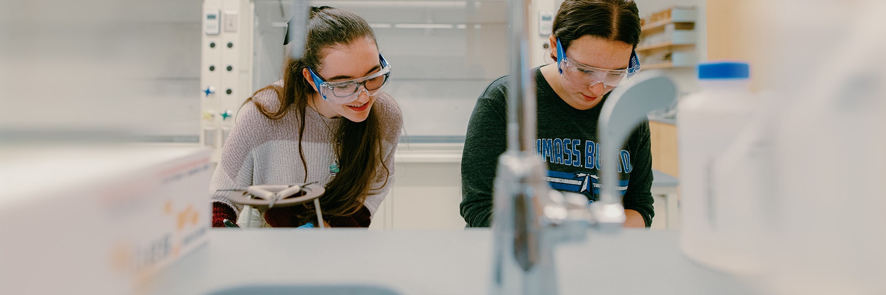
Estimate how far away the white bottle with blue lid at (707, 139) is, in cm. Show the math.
Endpoints: (719, 61), (712, 266)
Physical size ≈ 22.4 cm
Size in pixels = √((719 − 712)² + (266 − 61)²) = 205 px
Focal length ≈ 490 px
Distance from the camera = focal length × physical size / size in pixels = 490 × 22.4 / 205 = 53.5 cm
